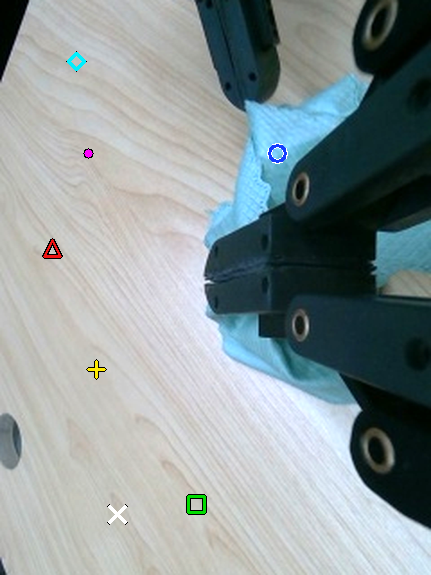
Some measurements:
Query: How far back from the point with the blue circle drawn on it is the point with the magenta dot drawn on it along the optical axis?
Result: 193 millimeters
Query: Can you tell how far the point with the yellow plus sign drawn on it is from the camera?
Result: 275 millimeters
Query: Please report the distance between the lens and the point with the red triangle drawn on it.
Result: 317 millimeters
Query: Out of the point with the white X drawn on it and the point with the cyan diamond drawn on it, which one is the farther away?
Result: the point with the cyan diamond drawn on it
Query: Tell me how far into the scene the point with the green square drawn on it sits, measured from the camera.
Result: 215 millimeters
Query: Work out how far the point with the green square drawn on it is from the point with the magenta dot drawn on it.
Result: 252 millimeters
